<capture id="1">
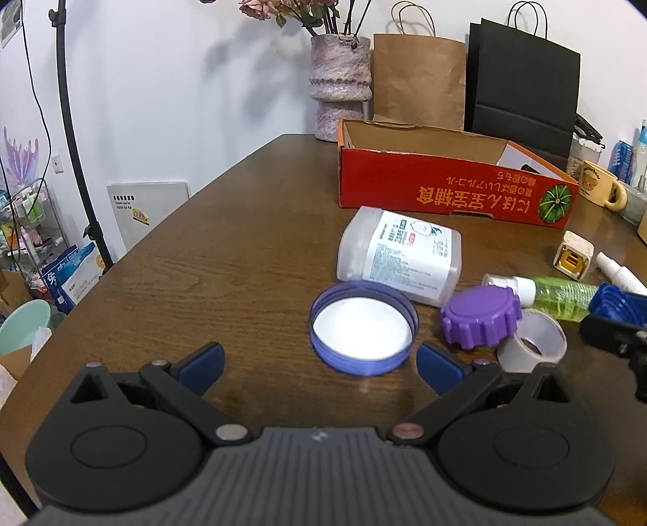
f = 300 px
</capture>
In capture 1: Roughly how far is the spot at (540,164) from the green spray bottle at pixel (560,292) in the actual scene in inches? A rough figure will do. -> 12
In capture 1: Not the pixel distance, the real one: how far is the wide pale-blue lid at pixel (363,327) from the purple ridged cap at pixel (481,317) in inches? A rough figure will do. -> 3
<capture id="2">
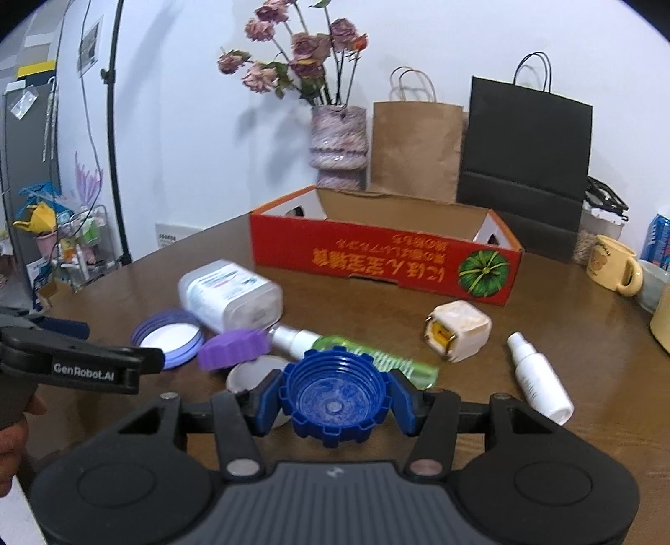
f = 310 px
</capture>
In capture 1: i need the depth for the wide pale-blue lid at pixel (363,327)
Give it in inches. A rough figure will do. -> 7
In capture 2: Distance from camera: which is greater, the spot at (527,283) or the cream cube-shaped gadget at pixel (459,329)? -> spot at (527,283)
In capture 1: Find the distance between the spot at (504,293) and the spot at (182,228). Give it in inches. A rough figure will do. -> 12
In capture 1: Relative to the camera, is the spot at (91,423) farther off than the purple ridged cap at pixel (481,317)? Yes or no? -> No
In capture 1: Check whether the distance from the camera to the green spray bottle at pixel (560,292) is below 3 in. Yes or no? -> No
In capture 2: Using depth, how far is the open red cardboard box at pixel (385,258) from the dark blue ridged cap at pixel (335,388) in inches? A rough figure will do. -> 9
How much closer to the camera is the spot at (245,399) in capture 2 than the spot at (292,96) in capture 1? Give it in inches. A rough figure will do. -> 22
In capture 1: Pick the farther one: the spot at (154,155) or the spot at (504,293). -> spot at (154,155)
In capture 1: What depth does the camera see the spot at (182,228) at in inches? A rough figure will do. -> 12
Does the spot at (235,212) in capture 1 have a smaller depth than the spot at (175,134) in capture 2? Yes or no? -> Yes
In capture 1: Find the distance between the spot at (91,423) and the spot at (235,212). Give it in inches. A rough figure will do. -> 12
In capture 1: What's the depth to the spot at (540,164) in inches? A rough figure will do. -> 14
